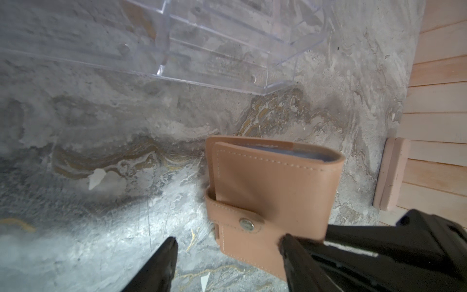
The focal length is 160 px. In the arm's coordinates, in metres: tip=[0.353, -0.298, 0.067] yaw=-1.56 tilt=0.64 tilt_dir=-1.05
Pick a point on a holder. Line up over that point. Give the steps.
Holder: at (273, 192)
Going straight down, the gripper lands at: (192, 205)
Gap right in the image ≈ 0.026 m
Gap up in the image ≈ 0.027 m
Image right, in the arm's axes = (cos(yaw), sin(yaw)) = (cos(-1.56), sin(-1.56)) = (0.011, -1.000)
Image up, in the arm's axes = (-sin(yaw), cos(yaw)) = (1.000, 0.011)
Move = gap right * image right + gap up * image up = 0.026 * (0.011, -1.000) + 0.027 * (1.000, 0.011) = (0.027, -0.026) m
New position = tip + move = (0.353, -0.298) + (0.027, -0.026) = (0.380, -0.324) m
Length of the move = sqrt(0.027^2 + (-0.026)^2) = 0.037 m
Already lined up (within 0.02 m)? 0.037 >= 0.02, so no
